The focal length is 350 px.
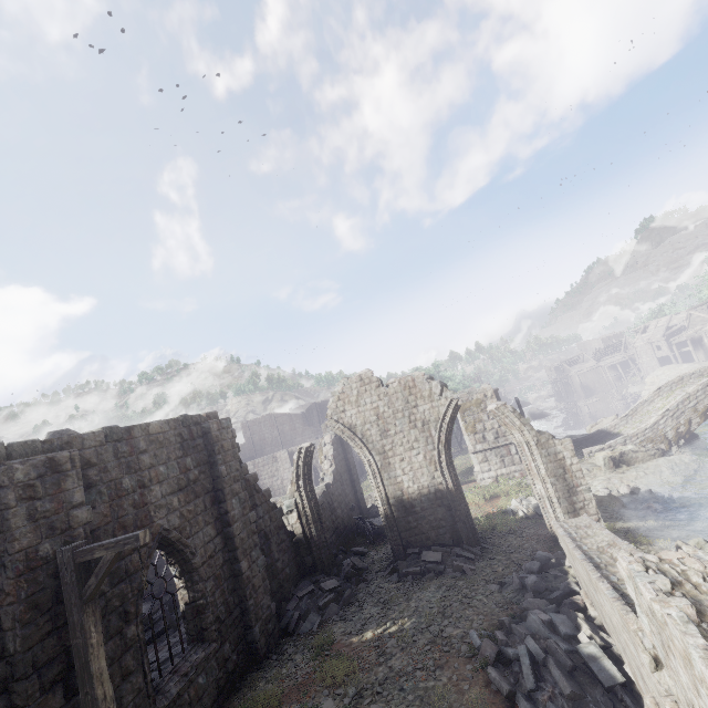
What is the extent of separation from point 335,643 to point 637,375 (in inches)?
3275

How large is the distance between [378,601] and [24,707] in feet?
29.3

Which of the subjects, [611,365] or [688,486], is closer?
[688,486]

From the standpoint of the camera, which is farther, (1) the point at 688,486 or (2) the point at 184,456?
(1) the point at 688,486

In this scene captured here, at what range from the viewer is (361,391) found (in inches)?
584

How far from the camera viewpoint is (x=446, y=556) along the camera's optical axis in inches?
503

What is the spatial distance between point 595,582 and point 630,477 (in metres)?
17.8

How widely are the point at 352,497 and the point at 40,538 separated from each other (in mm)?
19071

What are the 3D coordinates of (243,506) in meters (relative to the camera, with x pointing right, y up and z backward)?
(-3.62, -5.00, -11.64)

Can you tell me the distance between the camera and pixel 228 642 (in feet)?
31.3

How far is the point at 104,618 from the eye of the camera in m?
6.93

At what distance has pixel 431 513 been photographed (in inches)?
541

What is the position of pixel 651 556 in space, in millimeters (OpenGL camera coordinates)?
(3523, -2408, -4199)

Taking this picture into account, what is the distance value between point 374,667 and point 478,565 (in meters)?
5.42

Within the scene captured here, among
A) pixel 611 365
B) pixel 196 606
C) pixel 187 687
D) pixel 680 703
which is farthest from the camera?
pixel 611 365

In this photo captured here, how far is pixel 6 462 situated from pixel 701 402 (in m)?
31.6

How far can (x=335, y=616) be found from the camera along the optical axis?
1133 cm

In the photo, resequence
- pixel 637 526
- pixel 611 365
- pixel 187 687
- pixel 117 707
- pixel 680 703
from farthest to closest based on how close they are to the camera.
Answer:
pixel 611 365
pixel 637 526
pixel 187 687
pixel 117 707
pixel 680 703

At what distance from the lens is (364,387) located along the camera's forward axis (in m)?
14.8

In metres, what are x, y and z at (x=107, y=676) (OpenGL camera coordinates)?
(-3.86, -5.06, -5.56)

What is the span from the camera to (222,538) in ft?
34.9

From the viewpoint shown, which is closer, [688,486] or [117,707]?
[117,707]

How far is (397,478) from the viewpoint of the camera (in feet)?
46.5
